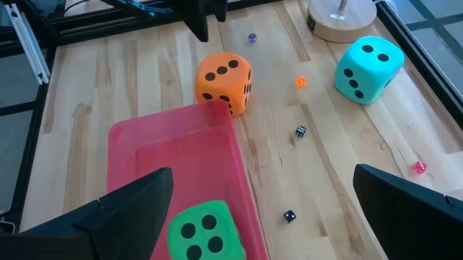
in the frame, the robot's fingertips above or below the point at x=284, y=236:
above
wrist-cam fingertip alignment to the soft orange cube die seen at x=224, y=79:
left: 44 millimetres, then up: 3 millimetres
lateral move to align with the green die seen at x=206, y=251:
left: 54 millimetres
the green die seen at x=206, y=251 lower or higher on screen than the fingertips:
lower
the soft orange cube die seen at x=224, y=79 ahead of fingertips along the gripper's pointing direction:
305 millimetres
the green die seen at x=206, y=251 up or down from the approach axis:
down
